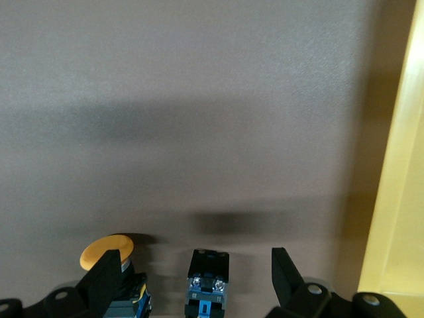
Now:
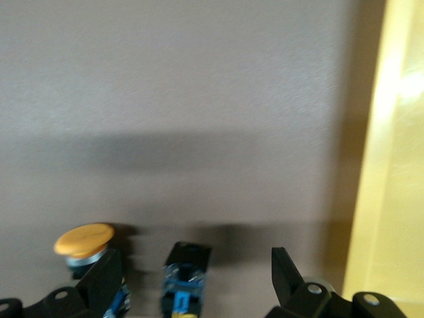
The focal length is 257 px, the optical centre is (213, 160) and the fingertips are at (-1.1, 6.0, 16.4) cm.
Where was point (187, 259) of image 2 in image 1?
[207, 268]
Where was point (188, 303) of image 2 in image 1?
[211, 309]
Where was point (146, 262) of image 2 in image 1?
[166, 268]
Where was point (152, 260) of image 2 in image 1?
[172, 265]
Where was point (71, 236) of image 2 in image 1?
[93, 249]
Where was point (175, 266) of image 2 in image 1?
[197, 276]
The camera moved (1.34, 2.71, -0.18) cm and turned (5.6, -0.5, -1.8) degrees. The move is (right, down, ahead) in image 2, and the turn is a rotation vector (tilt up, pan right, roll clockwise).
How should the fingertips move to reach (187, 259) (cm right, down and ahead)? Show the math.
Same point in image 1: (207, 268)
Lens distortion: small
With the camera's turn undone = (207, 268) rotated by (-5.6, 0.5, 1.8) degrees = (205, 299)
Shift in y = 299 - 259 = 40 px
Pixels from centre = 299 - 160 = 139 px
Depth = (focal length × move down - pixels from centre × move ahead) / shift = (257 × 2.71 - 139 × (-0.18)) / 40 = (696.47 - (-25.02)) / 40 = 721.49 / 40 = 18.0 cm
Right of the camera = (x - centre x) × depth / focal length = (187 - 213) × 18.0 / 257 = -1.8 cm
Down from the camera = (y - centre y) × depth / focal length = (259 - 160) × 18.0 / 257 = 6.9 cm
Offset = (right, down, depth) - fingertips = (-1.8, 6.9, 18.0) - (-1.1, 6.0, 16.4) = (-0.7, 0.9, 1.6) cm
If I closed now, would that point be between the fingertips? maybe
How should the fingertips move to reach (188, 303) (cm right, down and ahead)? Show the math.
Same point in image 1: (211, 309)
Lens distortion: small
With the camera's turn undone = (211, 309) rotated by (-5.6, 0.5, 1.8) degrees = (208, 345)
Shift in y = 345 - 303 = 42 px
Pixels from centre = 345 - 160 = 185 px
Depth = (focal length × move down - pixels from centre × move ahead) / shift = (257 × 2.71 - 185 × (-0.18)) / 42 = (696.47 - (-33.3)) / 42 = 729.77 / 42 = 17.4 cm
Right of the camera = (x - centre x) × depth / focal length = (188 - 213) × 17.4 / 257 = -1.7 cm
Down from the camera = (y - centre y) × depth / focal length = (303 - 160) × 17.4 / 257 = 9.7 cm
Offset = (right, down, depth) - fingertips = (-1.7, 9.7, 17.4) - (-1.1, 6.0, 16.4) = (-0.6, 3.7, 1.0) cm
If I closed now, would that point be between the fingertips? no
